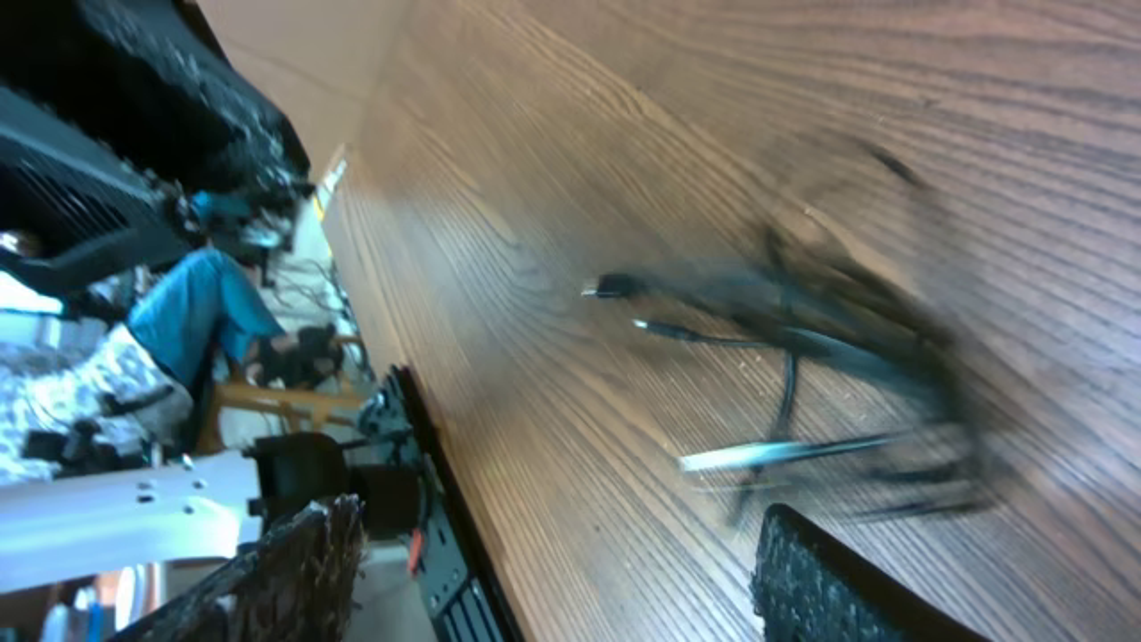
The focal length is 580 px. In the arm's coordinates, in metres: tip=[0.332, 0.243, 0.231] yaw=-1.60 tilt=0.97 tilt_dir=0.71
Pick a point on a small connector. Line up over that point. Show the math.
Small connector: pixel (615, 286)
Where the gripper would land: (934, 481)
Error right in the picture ≈ -0.191 m
Error up in the picture ≈ 0.130 m
Picture right, in the arm's axes = (cos(yaw), sin(yaw)) = (cos(-1.60), sin(-1.60)) = (-0.029, -1.000)
Picture up, in the arm's axes = (-sin(yaw), cos(yaw)) = (1.000, -0.029)
Move = error right · picture right + error up · picture up = -0.191 · (-0.029, -1.000) + 0.130 · (1.000, -0.029) = (0.136, 0.187) m
New position = tip + move = (0.332, 0.243) + (0.136, 0.187) = (0.468, 0.430) m
Length of the move = √(0.136² + 0.187²) = 0.231 m
Already lined up (within 0.02 m)? 0.231 ≥ 0.02, so no
